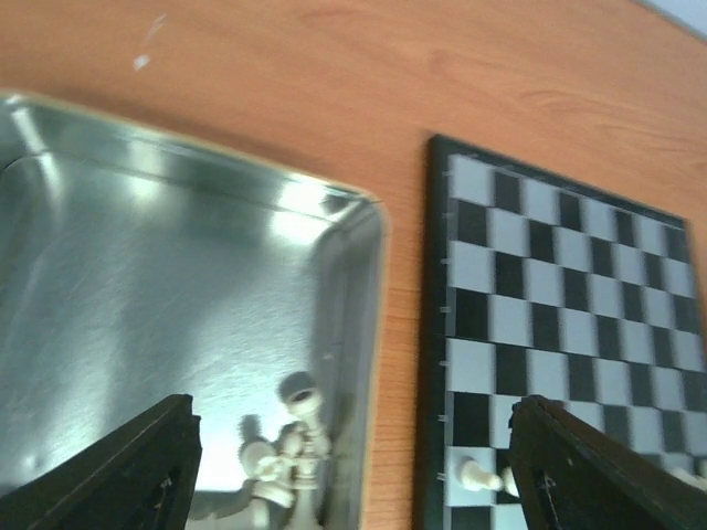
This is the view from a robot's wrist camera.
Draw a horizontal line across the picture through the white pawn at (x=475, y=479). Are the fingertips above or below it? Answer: above
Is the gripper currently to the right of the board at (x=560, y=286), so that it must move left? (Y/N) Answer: N
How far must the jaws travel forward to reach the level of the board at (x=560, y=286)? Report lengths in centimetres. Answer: 21.1 centimetres
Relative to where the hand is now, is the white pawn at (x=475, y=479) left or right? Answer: right
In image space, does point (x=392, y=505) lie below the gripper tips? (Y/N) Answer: Y
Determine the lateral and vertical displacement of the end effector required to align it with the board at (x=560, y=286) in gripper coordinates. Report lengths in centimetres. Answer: 15.1 centimetres to the right, 7.4 centimetres down
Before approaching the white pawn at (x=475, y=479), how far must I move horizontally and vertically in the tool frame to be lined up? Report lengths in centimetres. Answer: 6.9 centimetres to the right, 14.0 centimetres down
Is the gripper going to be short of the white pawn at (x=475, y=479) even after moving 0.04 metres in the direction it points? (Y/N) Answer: Y
